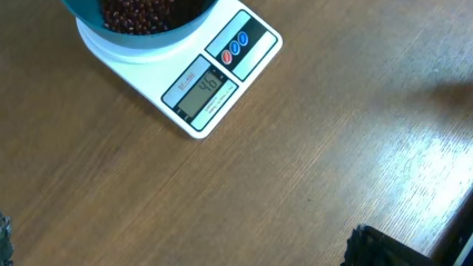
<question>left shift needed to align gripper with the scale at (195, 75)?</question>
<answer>no</answer>
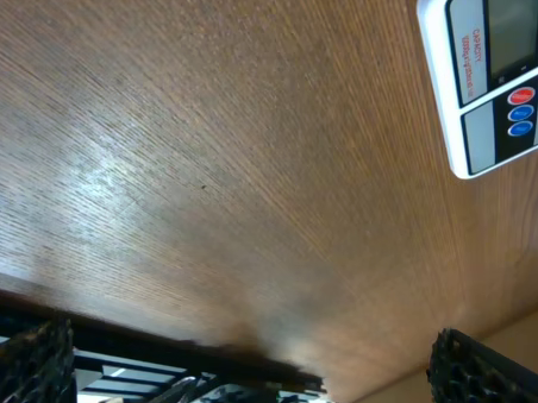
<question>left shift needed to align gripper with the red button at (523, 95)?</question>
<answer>no</answer>
